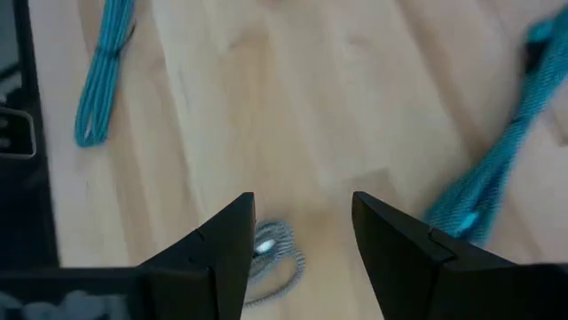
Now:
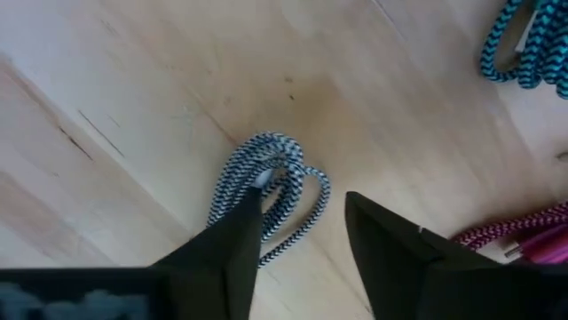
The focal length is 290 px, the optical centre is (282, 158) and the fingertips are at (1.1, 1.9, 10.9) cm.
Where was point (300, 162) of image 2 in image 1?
[289, 242]
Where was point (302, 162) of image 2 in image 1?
[290, 242]
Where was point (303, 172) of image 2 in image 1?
[288, 251]
